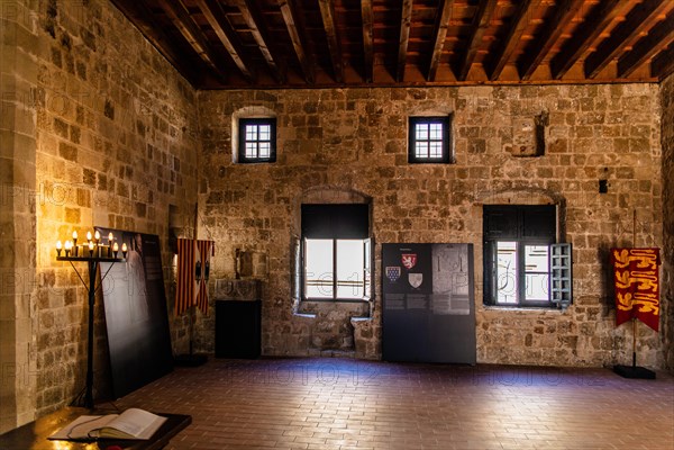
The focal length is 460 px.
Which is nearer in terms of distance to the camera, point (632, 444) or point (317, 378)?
point (632, 444)

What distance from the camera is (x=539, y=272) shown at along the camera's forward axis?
745 cm

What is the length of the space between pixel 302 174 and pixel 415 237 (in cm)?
214

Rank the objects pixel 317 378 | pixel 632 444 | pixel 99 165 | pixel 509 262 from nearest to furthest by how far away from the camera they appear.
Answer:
pixel 632 444
pixel 99 165
pixel 317 378
pixel 509 262

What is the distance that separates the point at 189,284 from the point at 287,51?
3876mm

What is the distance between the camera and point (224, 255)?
777 centimetres

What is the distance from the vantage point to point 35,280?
4.11 metres

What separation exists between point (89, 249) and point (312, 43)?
429 centimetres

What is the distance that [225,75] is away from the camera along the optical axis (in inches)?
299

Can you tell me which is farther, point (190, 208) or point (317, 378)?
point (190, 208)

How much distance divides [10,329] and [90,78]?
8.96 feet

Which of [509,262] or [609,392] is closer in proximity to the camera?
[609,392]

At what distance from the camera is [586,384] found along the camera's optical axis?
20.2ft

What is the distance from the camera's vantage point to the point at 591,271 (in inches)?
284

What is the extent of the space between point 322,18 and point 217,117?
3.06 m

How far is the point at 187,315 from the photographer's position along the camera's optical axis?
24.5 ft

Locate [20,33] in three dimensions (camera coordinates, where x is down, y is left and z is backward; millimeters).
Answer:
(-1652, 2727, -3947)

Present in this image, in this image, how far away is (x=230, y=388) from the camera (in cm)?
576

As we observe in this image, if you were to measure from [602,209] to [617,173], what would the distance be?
0.62 m

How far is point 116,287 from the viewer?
529 cm

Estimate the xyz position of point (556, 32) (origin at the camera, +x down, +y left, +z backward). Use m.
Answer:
(-2.46, -2.81, -5.86)

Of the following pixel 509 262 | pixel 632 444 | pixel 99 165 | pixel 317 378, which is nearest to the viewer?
pixel 632 444

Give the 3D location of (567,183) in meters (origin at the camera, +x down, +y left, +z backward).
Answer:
(-0.66, -3.69, -7.31)
